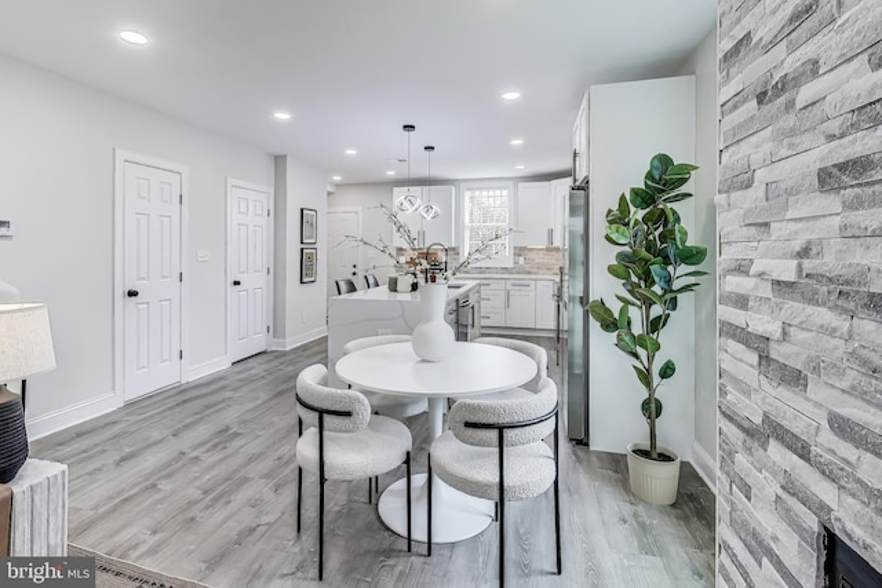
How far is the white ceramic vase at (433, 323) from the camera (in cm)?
232.8
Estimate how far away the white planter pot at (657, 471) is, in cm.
235.0
